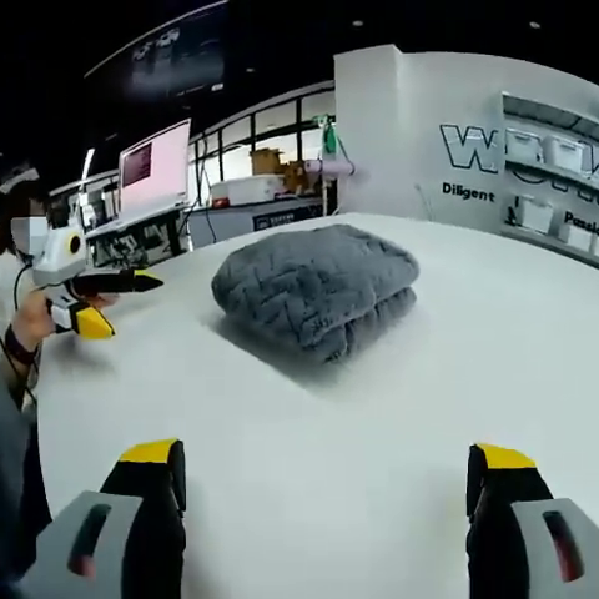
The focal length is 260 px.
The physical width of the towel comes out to 167 millimetres.
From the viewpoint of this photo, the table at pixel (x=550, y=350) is 205 millimetres away.
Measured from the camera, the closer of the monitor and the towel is the towel.
